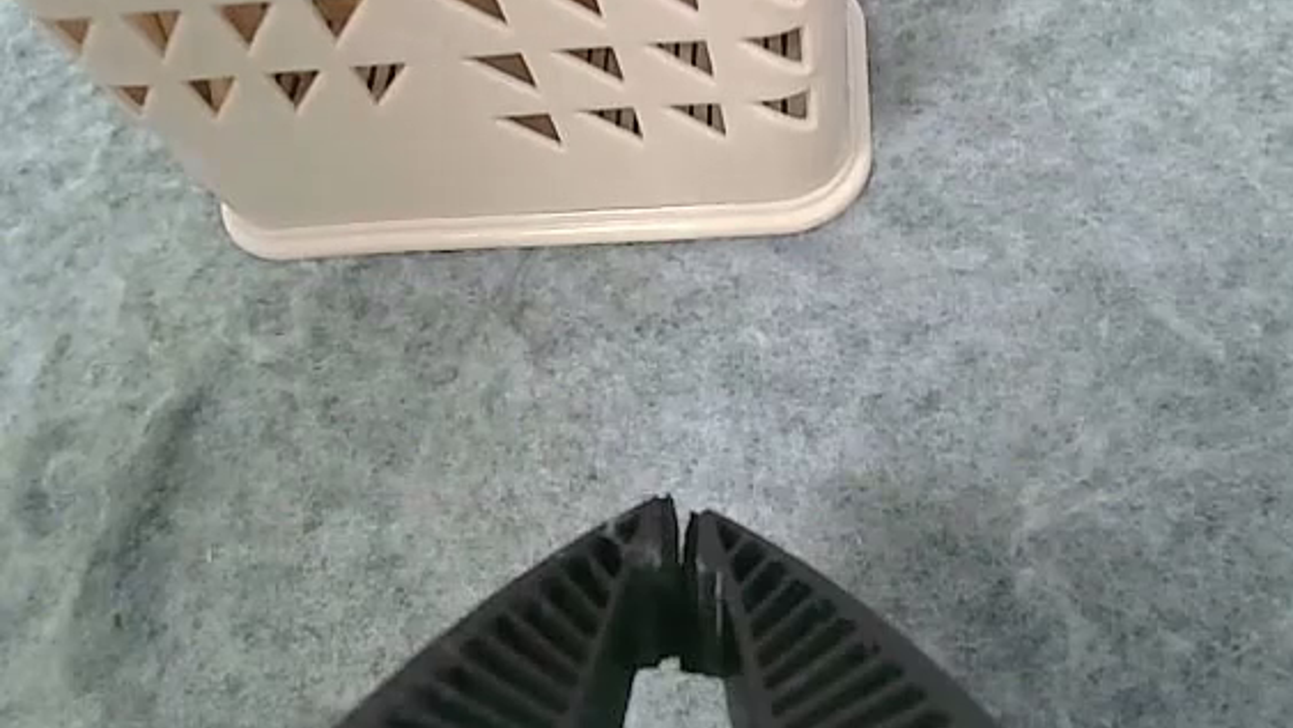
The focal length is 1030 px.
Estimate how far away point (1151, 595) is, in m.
0.17
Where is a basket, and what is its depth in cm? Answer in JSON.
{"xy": [460, 40], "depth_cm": 16.9}
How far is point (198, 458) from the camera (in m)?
0.20
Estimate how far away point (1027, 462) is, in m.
0.18
